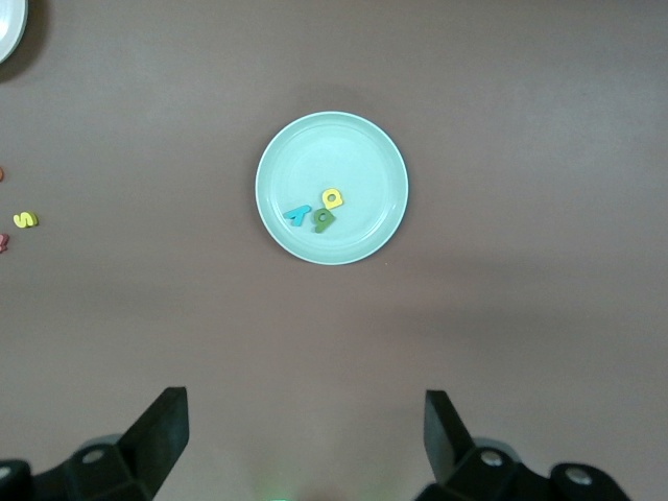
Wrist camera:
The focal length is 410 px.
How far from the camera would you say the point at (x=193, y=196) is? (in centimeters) 54.9 cm
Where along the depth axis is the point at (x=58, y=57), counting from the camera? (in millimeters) 507 mm
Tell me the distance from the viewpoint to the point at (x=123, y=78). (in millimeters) 513 mm
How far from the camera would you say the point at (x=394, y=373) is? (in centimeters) 61.1 cm
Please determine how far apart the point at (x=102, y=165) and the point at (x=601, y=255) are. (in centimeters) 70.6 cm
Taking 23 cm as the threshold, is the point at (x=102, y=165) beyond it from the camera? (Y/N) Y
